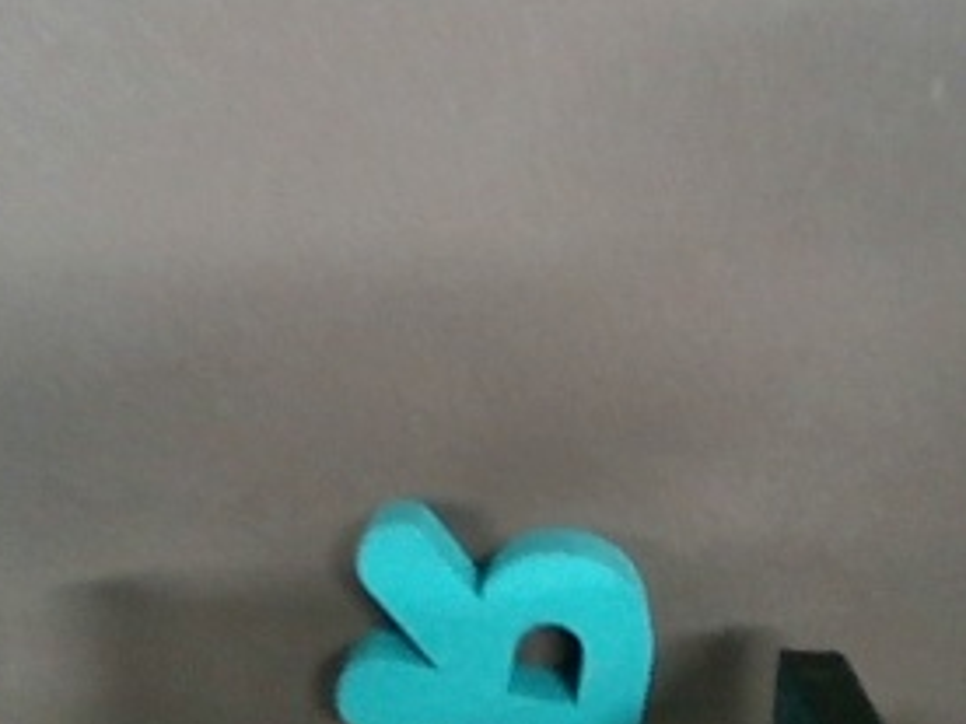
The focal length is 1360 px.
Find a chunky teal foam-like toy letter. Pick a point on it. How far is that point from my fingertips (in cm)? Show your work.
Where the fingertips would meet: pixel (377, 716), depth ≈ 16.4 cm
Chunky teal foam-like toy letter: pixel (446, 680), depth ≈ 14.8 cm
Forward = object depth − fingertip depth = 14.8 − 16.4 = -1.6 cm
Right of the fingertips ≈ 0.9 cm
Down from the fingertips ≈ -1.0 cm
Total distance = √(forward² + right² + down²) = √((-1.6)² + 0.9² + (-1.0)²) = 2.1 cm
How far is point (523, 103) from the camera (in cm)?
14.7
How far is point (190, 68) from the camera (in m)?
0.15
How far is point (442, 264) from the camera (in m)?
0.15
